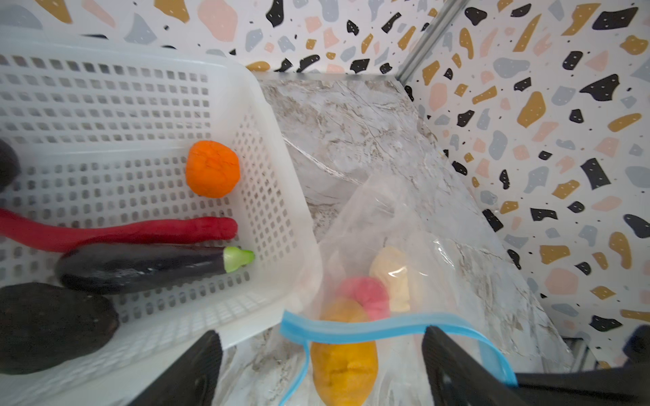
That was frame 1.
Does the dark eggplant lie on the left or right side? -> Left
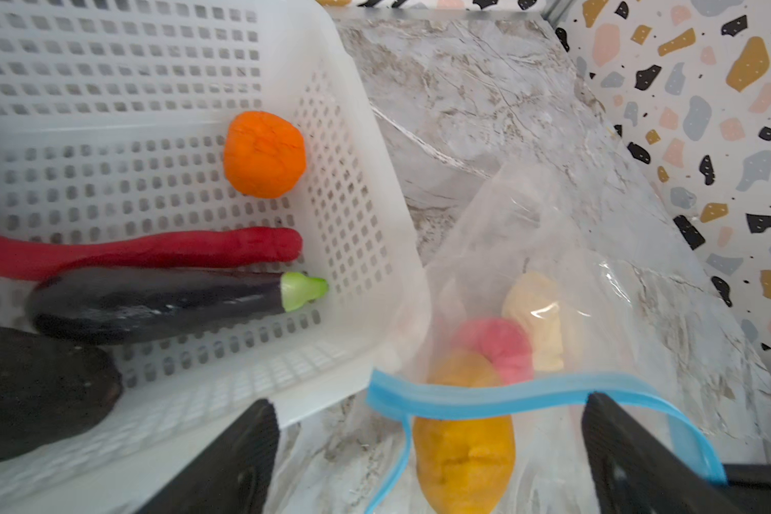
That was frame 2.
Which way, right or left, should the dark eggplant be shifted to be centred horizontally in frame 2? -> Right
